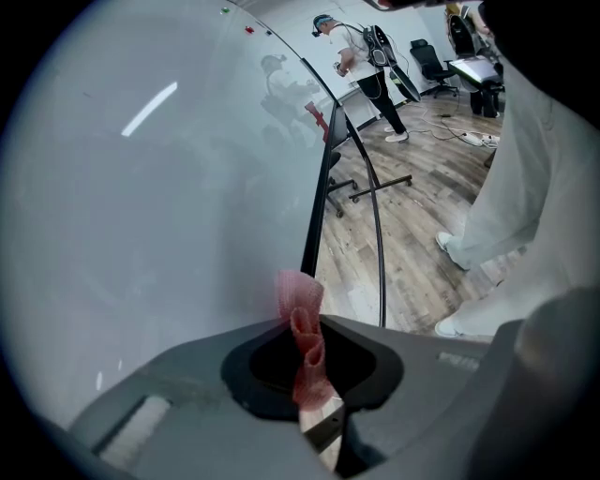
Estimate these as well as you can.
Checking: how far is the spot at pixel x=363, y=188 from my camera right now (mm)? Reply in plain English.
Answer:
Approximately 1308 mm.
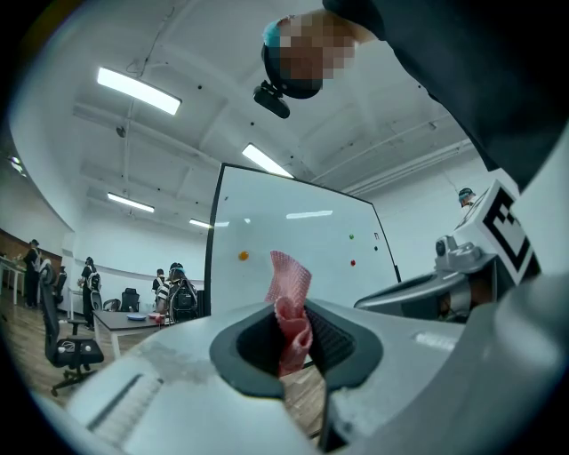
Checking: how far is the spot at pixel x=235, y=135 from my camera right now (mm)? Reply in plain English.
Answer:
Approximately 1976 mm.
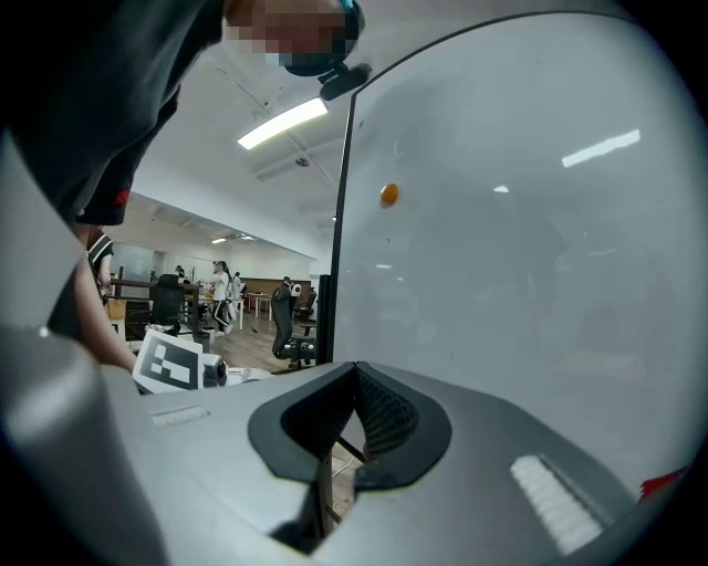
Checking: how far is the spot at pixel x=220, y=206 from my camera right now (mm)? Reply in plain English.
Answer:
Approximately 2346 mm.
